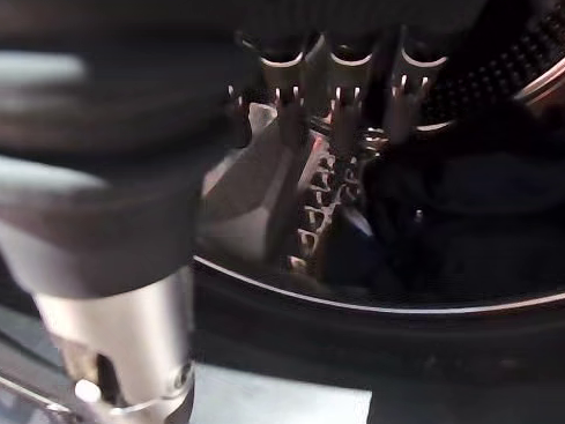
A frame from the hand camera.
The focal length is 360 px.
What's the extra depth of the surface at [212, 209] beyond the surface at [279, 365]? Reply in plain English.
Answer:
Just about 16 cm.
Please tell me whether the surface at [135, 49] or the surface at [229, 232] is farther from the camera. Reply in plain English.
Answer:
Looks like the surface at [229, 232].
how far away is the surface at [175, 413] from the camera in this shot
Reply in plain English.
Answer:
8 cm, roughly.
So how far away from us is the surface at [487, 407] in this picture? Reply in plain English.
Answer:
The camera is 13 cm from the surface at [487, 407].
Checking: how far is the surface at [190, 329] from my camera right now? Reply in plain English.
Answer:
About 8 cm.
